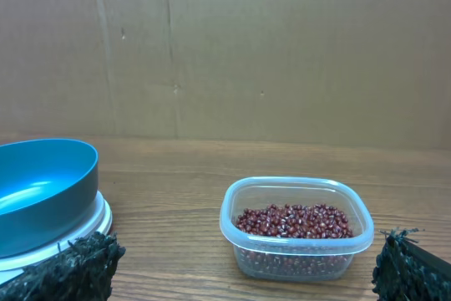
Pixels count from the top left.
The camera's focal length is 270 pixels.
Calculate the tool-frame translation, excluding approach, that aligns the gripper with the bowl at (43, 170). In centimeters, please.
28.5 to the left; 10.7 down
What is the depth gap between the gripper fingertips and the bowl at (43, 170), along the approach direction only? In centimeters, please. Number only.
24.5
